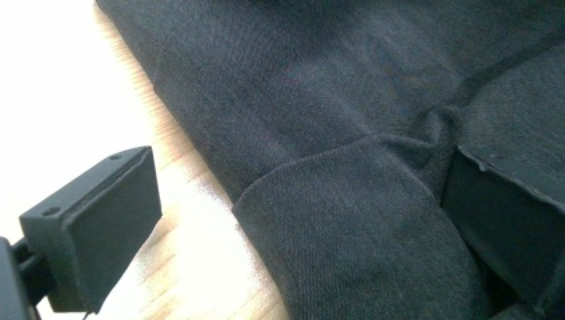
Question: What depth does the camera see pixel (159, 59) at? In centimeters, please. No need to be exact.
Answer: Approximately 10cm.

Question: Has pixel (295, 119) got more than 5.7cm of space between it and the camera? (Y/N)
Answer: Y

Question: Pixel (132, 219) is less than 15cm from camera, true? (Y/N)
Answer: Y

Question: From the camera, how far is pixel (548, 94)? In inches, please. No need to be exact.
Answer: About 5in from the camera.

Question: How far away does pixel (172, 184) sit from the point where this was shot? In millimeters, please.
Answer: Estimated at 114mm.

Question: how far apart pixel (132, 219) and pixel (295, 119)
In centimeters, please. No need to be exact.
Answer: I get 6cm.

